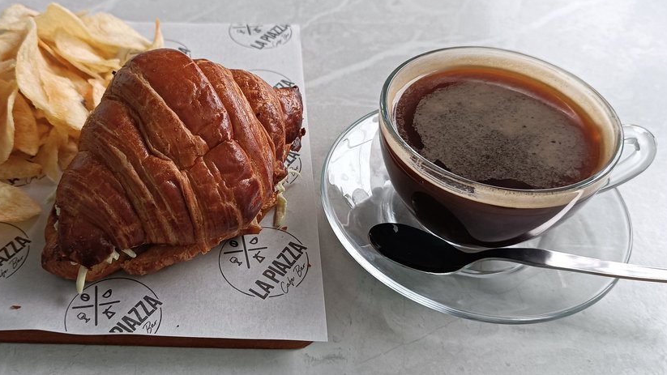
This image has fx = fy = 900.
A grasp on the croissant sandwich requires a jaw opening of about 8.0 cm.
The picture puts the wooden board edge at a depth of 37.4 cm.
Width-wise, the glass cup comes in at 11.4 cm.
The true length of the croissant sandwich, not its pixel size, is 12.9 cm.
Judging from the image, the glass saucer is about 13.4 cm long.
